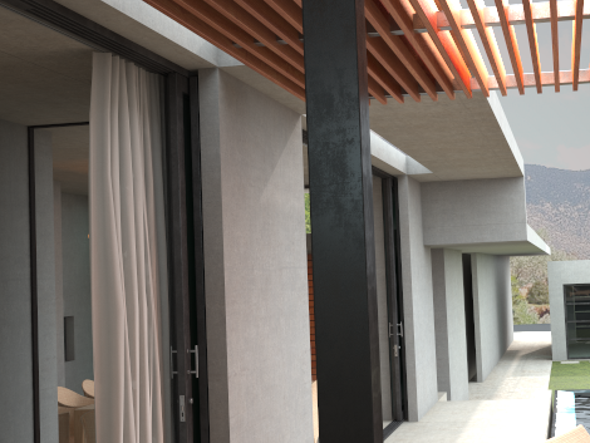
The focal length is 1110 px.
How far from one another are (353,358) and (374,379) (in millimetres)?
75

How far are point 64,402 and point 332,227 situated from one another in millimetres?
10306

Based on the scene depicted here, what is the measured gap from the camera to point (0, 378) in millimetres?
8408

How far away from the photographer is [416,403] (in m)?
14.6

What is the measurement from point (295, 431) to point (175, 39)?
3.41 metres

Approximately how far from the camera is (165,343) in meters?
6.69

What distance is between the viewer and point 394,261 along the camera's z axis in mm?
14704

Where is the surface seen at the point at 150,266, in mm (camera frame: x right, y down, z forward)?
(-846, 263, 6549)

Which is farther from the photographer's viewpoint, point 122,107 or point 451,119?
point 451,119

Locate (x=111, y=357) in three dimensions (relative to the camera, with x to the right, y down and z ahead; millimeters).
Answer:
(-989, 729, 6057)

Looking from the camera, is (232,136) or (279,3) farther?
(232,136)

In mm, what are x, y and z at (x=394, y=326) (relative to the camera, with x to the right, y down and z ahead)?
(1316, 1383, 14587)

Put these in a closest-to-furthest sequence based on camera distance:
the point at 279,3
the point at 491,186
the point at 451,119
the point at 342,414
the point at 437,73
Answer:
the point at 342,414 → the point at 279,3 → the point at 437,73 → the point at 451,119 → the point at 491,186

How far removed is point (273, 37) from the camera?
209 inches

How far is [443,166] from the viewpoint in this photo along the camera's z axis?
1380 centimetres

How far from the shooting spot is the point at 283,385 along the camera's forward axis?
7.94m

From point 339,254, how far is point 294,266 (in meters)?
5.98

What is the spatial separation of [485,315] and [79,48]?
22.2m

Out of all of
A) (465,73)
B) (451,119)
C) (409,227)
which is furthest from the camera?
(409,227)

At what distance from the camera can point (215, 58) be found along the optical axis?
6.72 metres

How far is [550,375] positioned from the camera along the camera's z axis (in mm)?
26517

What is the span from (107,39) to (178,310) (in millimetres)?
1728
